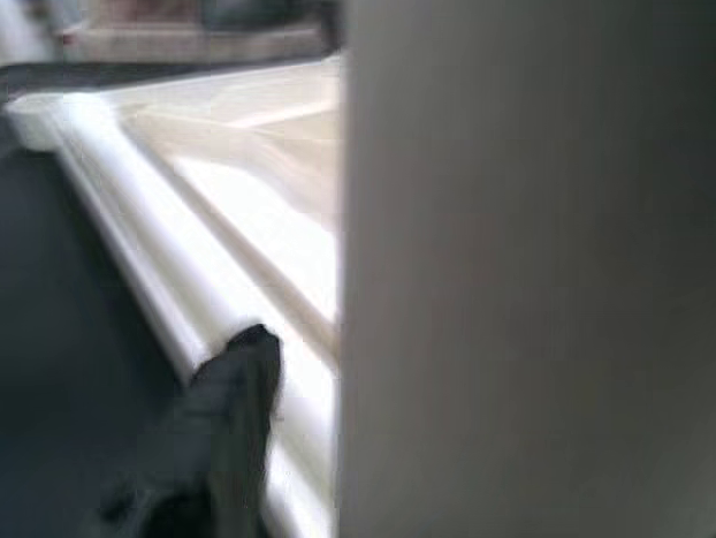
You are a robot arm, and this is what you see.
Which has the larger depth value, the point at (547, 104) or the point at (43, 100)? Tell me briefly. The point at (43, 100) is further.
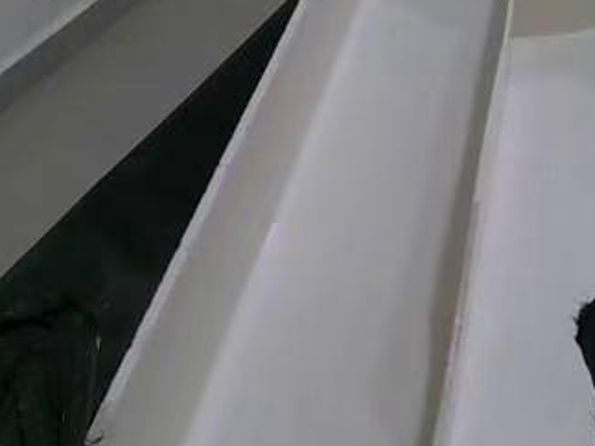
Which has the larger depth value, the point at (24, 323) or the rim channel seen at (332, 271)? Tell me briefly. The rim channel seen at (332, 271) is further.
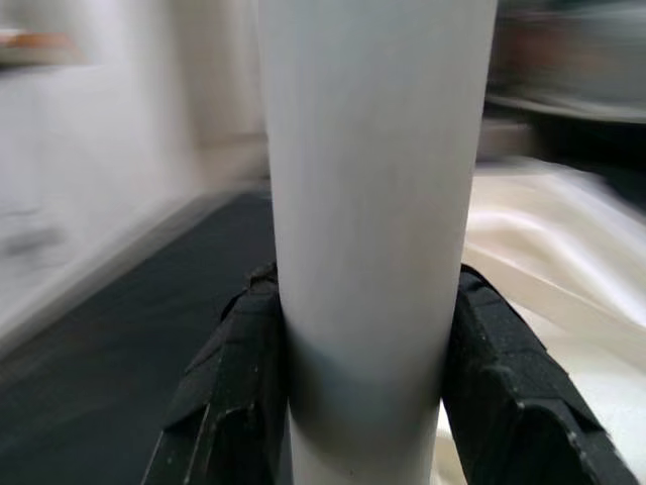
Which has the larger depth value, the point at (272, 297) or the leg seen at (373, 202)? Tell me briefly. The point at (272, 297) is further.
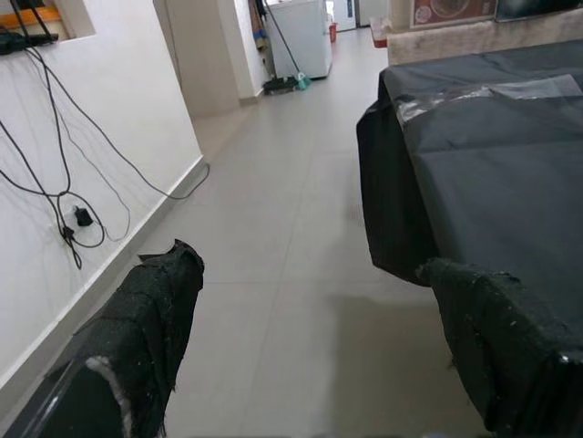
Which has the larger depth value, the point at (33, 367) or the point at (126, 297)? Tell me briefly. The point at (33, 367) is further.
